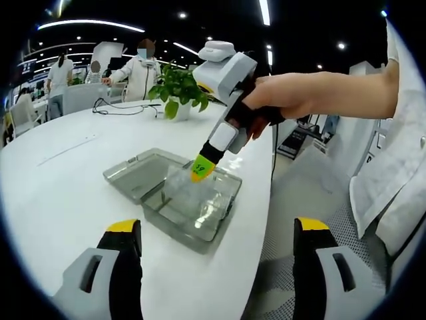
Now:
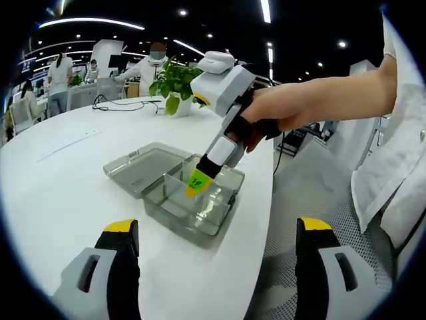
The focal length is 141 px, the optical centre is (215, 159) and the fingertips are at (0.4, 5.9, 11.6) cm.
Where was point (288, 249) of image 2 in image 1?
[285, 253]
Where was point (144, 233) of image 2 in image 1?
[144, 237]
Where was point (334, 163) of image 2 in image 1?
[332, 169]
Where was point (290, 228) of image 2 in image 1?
[287, 233]
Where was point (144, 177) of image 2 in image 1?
[142, 183]
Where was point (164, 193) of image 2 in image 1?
[162, 199]
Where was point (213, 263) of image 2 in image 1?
[210, 267]
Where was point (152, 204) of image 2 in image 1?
[150, 210]
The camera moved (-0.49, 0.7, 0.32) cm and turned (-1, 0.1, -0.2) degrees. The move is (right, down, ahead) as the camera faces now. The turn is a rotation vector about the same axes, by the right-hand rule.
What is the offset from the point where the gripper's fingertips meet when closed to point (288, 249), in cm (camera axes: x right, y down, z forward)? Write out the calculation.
In image 1: (285, 253)
Lens distortion: too large to triangulate
Depth ~ 16.6 cm
Right of the camera ~ 11.4 cm
Down from the camera ~ 14.1 cm
Offset = (right, down, depth) - fingertips = (11.4, 14.1, 16.6) - (0.4, 5.9, 11.6) = (11.0, 8.2, 5.0) cm
Is that point where the fingertips would close? no
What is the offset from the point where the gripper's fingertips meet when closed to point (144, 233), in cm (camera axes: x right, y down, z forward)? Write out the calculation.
In image 1: (144, 237)
Lens distortion: too large to triangulate
Depth ~ 15.9 cm
Right of the camera ~ -10.0 cm
Down from the camera ~ 10.4 cm
Offset = (right, down, depth) - fingertips = (-10.0, 10.4, 15.9) - (0.4, 5.9, 11.6) = (-10.4, 4.5, 4.3) cm
Is that point where the fingertips would close? no
